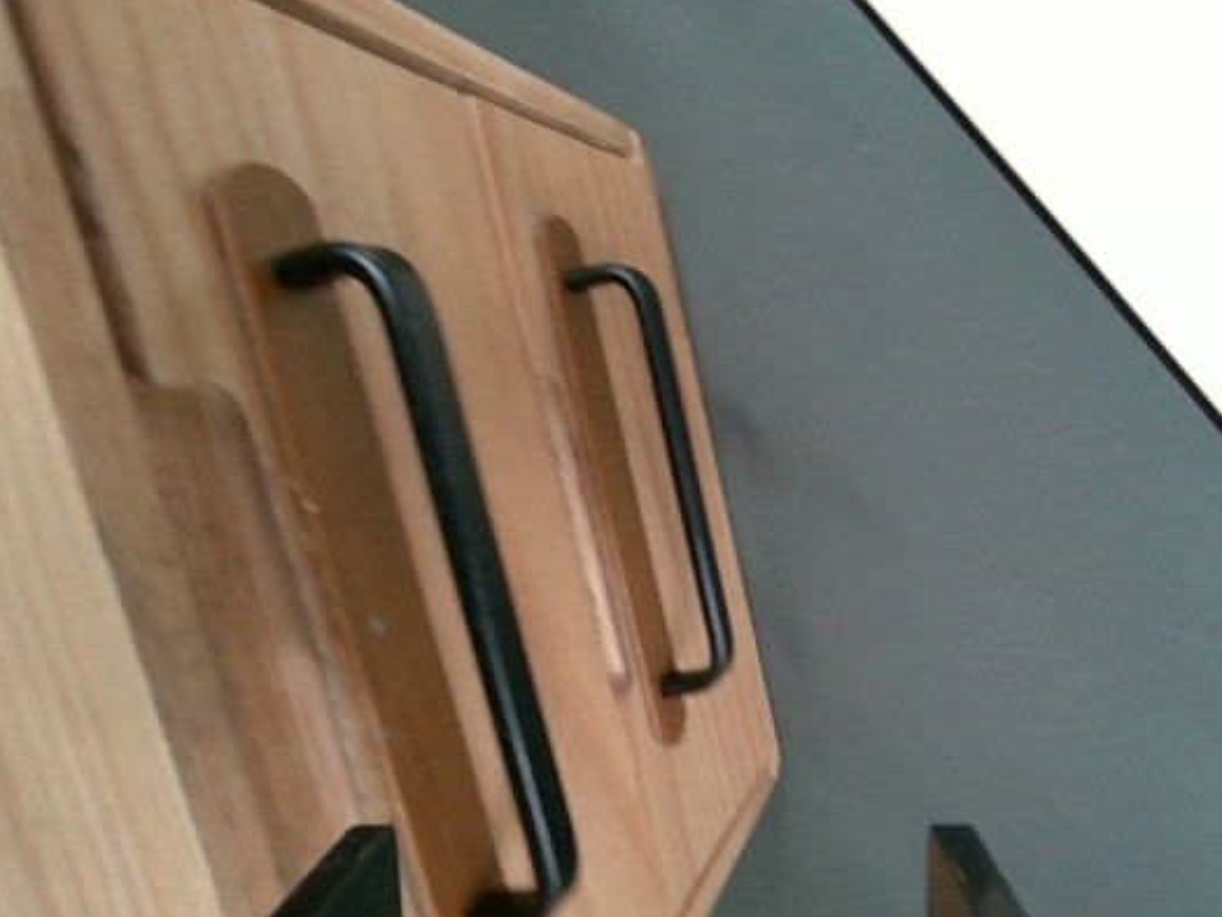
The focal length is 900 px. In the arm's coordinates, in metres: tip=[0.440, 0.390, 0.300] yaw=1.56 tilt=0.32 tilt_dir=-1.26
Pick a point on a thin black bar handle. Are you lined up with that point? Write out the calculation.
Thin black bar handle: at (467, 579)
Where the gripper would land: (887, 498)
Offset right in the image ≈ -0.060 m
Offset up in the image ≈ 0.032 m (measured in the arm's xy plane; from this camera angle, the point appears below the landing spot)
Image right, in the arm's axes = (cos(yaw), sin(yaw)) = (cos(1.56), sin(1.56)) = (0.011, 1.000)
Image up, in the arm's axes = (-sin(yaw), cos(yaw)) = (-1.000, 0.011)
Move = offset right × image right + offset up × image up = -0.060 × (0.011, 1.000) + 0.032 × (-1.000, 0.011) = (-0.033, -0.060) m
Goal = tip + move = (0.440, 0.390) + (-0.033, -0.060) = (0.407, 0.330) m
Distance to move = √((-0.033)² + (-0.060)²) = 0.068 m
Lined up (within 0.02 m)? 0.068 ≥ 0.02, so no
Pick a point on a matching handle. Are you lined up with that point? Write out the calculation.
Matching handle: at (682, 474)
Where the gripper would land: (887, 498)
Offset right in the image ≈ -0.061 m
Offset up in the image ≈ 0.032 m
Image right, in the arm's axes = (cos(yaw), sin(yaw)) = (cos(1.56), sin(1.56)) = (0.011, 1.000)
Image up, in the arm's axes = (-sin(yaw), cos(yaw)) = (-1.000, 0.011)
Move = offset right × image right + offset up × image up = -0.061 × (0.011, 1.000) + 0.032 × (-1.000, 0.011) = (-0.033, -0.061) m
Goal = tip + move = (0.440, 0.390) + (-0.033, -0.061) = (0.407, 0.329) m
Distance to move = √((-0.033)² + (-0.061)²) = 0.069 m
Lined up (within 0.02 m)? 0.069 ≥ 0.02, so no
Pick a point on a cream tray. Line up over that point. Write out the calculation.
Cream tray: at (1213, 206)
Where the gripper would land: (887, 498)
Offset right in the image ≈ 0.134 m
Offset up in the image ≈ 0.131 m
Image right, in the arm's axes = (cos(yaw), sin(yaw)) = (cos(1.56), sin(1.56)) = (0.011, 1.000)
Image up, in the arm's axes = (-sin(yaw), cos(yaw)) = (-1.000, 0.011)
Move = offset right × image right + offset up × image up = 0.134 × (0.011, 1.000) + 0.131 × (-1.000, 0.011) = (-0.130, 0.135) m
Goal = tip + move = (0.440, 0.390) + (-0.130, 0.135) = (0.310, 0.525) m
Distance to move = √((-0.130)² + 0.135²) = 0.187 m
Lined up to begin with (within 0.02 m)? 0.187 ≥ 0.02, so no
